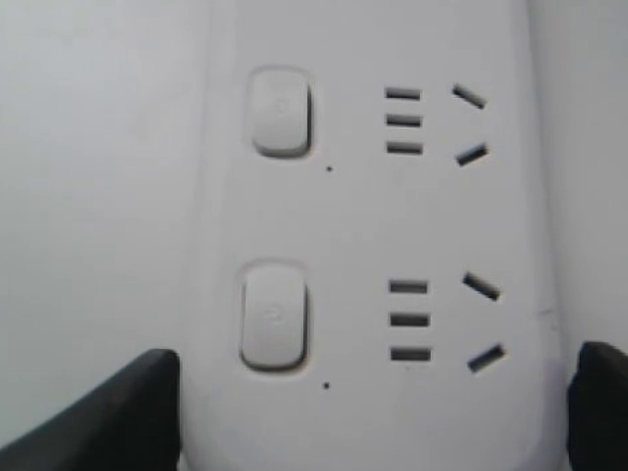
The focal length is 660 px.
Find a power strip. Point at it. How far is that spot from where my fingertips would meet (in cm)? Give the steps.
Where the fingertips would meet: at (379, 421), depth ≈ 12.0 cm
Power strip: at (375, 368), depth ≈ 11.7 cm
Ahead = object depth − fingertip depth = 11.7 − 12.0 = -0.3 cm
Right of the fingertips ≈ -0.1 cm
Down from the fingertips ≈ -1.0 cm
Distance = √(ahead² + right² + down²) = √((-0.3)² + (-0.1)² + (-1.0)²) = 1.0 cm
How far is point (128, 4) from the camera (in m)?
0.17
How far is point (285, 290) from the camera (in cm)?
12.0
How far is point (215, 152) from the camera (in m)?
0.13
